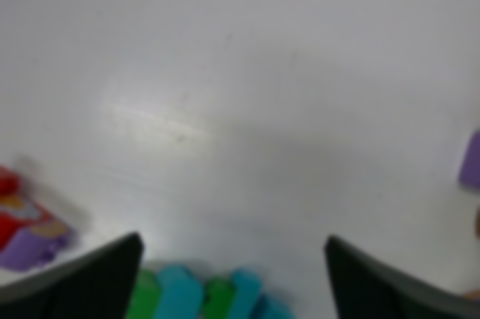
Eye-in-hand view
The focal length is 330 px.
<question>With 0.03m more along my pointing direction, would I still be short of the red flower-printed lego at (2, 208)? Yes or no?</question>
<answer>yes</answer>
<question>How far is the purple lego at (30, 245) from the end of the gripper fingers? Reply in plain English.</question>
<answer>Straight-line range from the fingertips to the purple lego at (30, 245): 0.178m.</answer>
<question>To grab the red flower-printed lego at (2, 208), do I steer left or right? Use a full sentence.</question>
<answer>Measured against the claw, the red flower-printed lego at (2, 208) lies left.</answer>
